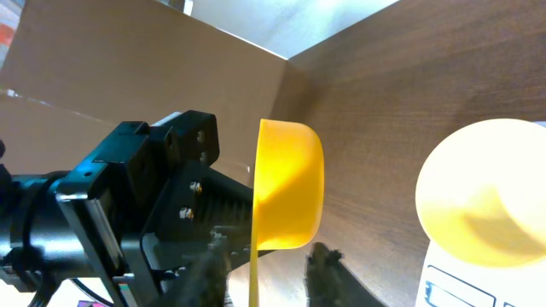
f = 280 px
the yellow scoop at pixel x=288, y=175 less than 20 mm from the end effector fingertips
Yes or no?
no
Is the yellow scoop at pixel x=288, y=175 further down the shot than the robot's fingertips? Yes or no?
no
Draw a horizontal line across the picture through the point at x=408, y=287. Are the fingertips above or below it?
above
